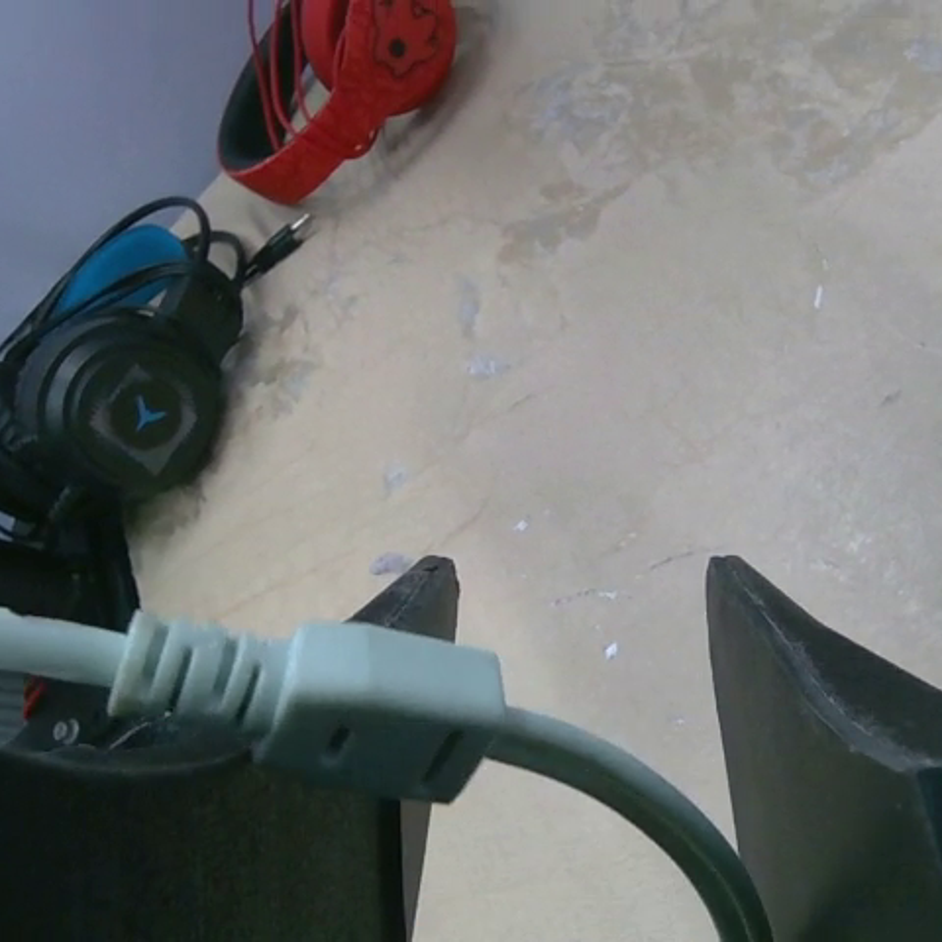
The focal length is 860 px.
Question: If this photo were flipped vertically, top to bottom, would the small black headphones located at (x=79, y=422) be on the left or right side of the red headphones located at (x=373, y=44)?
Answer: left

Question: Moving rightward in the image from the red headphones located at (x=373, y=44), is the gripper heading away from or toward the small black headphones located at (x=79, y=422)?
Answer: away from

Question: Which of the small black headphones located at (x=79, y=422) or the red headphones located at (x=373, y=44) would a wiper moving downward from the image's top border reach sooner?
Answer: the red headphones

